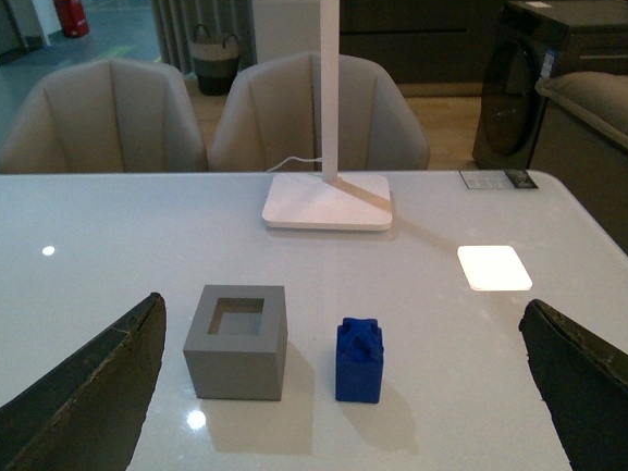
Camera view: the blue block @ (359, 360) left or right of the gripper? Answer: It's right for the blue block @ (359, 360).
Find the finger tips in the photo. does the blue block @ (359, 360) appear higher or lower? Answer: The blue block @ (359, 360) is lower in the photo.
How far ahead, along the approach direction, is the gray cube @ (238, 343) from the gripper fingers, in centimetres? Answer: 22.1 centimetres in the pointing direction.
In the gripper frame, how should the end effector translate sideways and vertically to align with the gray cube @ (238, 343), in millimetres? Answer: You'd move 75 millimetres to the left and 243 millimetres down.
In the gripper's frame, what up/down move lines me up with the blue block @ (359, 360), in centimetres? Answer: It's 25.7 centimetres down.
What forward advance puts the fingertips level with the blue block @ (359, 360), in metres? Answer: Around 0.212 metres to go.
